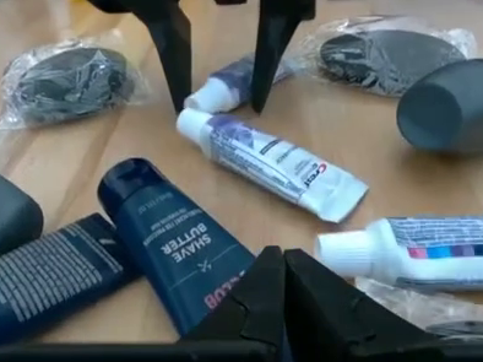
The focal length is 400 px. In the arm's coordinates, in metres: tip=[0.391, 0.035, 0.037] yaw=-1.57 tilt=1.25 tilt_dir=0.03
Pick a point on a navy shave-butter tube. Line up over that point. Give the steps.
Navy shave-butter tube: at (173, 259)
Spot straight below the gripper: (281, 348)
Error right in the picture ≈ -0.037 m
Error up in the picture ≈ 0.024 m
Picture right, in the arm's axes = (cos(yaw), sin(yaw)) = (cos(-1.57), sin(-1.57)) = (0.001, -1.000)
Picture up, in the arm's axes = (-sin(yaw), cos(yaw)) = (1.000, 0.001)
Move = error right × picture right + error up × picture up = -0.037 × (0.001, -1.000) + 0.024 × (1.000, 0.001) = (0.024, 0.037) m
Target = tip + move = (0.391, 0.035) + (0.024, 0.037) = (0.415, 0.072) m
Length of the move = √(0.024² + 0.037²) = 0.044 m
Lined up before moving (within 0.02 m)? 0.044 ≥ 0.02, so no
